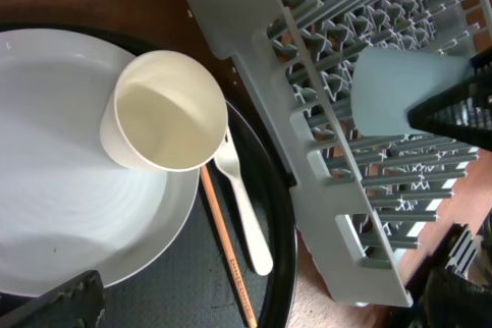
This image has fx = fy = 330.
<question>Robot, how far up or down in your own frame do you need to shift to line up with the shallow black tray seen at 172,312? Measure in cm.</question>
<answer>down: 16.1</answer>
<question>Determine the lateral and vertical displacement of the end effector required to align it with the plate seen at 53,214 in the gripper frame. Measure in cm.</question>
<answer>left: 15.5, down: 6.1</answer>
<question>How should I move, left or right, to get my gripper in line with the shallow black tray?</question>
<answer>left</answer>
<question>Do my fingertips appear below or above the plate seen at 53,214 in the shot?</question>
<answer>below</answer>
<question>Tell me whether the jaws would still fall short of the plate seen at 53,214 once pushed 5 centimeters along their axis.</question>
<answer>yes</answer>
